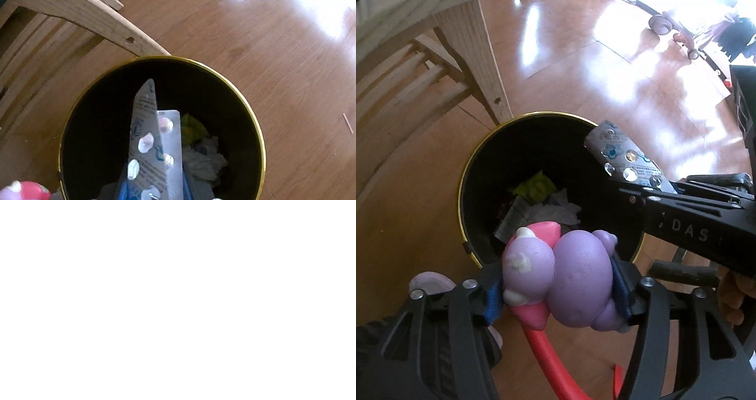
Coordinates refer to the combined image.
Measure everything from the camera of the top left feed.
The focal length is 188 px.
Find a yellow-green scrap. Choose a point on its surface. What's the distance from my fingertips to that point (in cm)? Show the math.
Where the fingertips would meet: at (157, 175), depth ≈ 12.9 cm
Yellow-green scrap: at (193, 127), depth ≈ 35.7 cm
Forward = object depth − fingertip depth = 35.7 − 12.9 = 22.8 cm
Right of the fingertips ≈ 7.2 cm
Down from the fingertips ≈ -3.0 cm
Straight-line distance = √(forward² + right² + down²) = √(22.8² + 7.2² + (-3.0)²) = 24.1 cm
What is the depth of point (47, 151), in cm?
52.5
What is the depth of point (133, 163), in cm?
9.8
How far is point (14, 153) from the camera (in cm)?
56.4
